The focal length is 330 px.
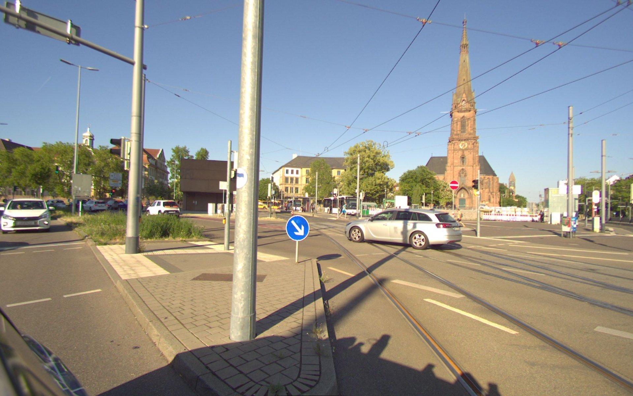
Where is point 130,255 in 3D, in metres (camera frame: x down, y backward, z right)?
(1.55, -8.96, -4.95)

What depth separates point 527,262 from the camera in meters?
9.65

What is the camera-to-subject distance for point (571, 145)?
19.7 meters

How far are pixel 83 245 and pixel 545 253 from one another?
16.1 m

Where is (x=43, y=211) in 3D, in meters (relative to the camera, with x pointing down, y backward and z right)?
(0.63, -15.10, -12.32)

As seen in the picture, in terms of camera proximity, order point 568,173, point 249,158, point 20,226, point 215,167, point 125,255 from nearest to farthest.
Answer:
point 249,158
point 125,255
point 20,226
point 568,173
point 215,167

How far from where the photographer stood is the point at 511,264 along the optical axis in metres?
9.41

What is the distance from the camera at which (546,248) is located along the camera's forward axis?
13.2 m

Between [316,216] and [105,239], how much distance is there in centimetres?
3469

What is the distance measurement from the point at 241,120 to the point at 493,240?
1662 cm

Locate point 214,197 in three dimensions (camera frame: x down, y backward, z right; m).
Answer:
(0.13, -52.69, -15.56)

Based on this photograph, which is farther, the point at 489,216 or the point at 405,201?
the point at 405,201

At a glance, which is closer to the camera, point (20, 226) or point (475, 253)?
point (475, 253)

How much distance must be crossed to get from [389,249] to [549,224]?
37.0 meters

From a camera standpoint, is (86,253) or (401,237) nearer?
(86,253)

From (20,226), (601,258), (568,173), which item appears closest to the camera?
(601,258)

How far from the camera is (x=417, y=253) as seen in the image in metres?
10.9

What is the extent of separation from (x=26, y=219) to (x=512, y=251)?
65.1ft

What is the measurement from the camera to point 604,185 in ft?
86.5

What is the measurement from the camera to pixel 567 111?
64.4ft

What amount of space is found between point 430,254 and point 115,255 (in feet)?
30.9

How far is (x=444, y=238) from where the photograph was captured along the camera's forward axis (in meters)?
11.2

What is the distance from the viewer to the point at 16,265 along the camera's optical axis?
24.6 feet
